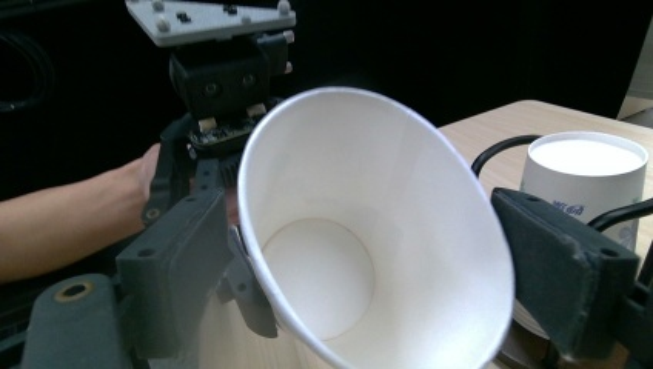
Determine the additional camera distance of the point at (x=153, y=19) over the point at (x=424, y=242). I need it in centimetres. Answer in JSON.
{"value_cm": 5.1}
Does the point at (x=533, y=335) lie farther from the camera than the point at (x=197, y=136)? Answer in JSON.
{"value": true}
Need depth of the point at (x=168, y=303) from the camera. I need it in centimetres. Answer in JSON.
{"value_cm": 6.1}
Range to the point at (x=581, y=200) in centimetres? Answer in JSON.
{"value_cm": 17.3}
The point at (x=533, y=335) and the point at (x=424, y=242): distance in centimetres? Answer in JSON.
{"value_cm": 18.9}
